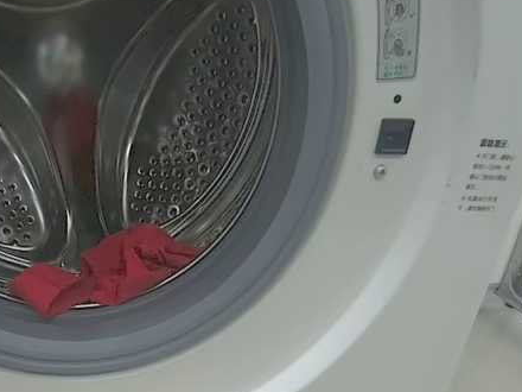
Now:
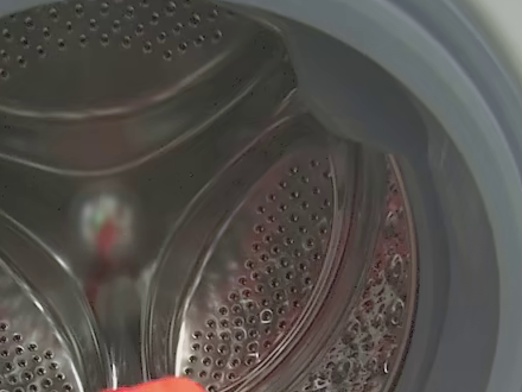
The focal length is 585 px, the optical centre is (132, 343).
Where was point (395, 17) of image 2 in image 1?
out of view
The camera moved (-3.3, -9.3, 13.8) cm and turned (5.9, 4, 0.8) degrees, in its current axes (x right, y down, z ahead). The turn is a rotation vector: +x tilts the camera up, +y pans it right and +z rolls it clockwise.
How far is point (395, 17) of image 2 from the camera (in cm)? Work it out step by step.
In image 1: out of view, so can't triangulate
Depth ≈ 14.8 cm
